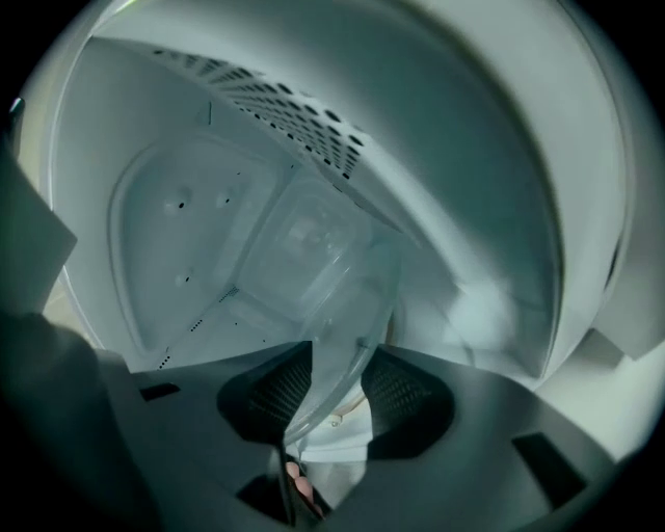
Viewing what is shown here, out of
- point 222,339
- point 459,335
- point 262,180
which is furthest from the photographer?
point 222,339

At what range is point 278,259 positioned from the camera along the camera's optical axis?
280 millimetres

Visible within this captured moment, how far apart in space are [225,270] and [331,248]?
187mm

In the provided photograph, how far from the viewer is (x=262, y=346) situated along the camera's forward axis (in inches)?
10.33

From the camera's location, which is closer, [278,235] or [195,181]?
[195,181]

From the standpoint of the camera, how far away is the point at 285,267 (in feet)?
0.941

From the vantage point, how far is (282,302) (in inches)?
12.37

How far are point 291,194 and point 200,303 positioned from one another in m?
0.225

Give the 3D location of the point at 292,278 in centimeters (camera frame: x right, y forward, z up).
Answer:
(-7.6, 29.7, -2.7)

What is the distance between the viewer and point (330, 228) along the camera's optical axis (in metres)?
0.266

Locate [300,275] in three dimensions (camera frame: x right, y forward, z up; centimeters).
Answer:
(-5.9, 29.6, -2.1)

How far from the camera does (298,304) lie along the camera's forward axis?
316 mm

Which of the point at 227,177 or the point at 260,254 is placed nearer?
the point at 227,177

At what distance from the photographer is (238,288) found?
11.54 inches

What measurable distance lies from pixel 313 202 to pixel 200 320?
0.875 feet

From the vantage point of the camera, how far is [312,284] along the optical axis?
302mm

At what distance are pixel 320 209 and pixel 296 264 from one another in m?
0.109

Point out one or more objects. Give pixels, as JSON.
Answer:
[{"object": "plate", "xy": [333, 282]}]
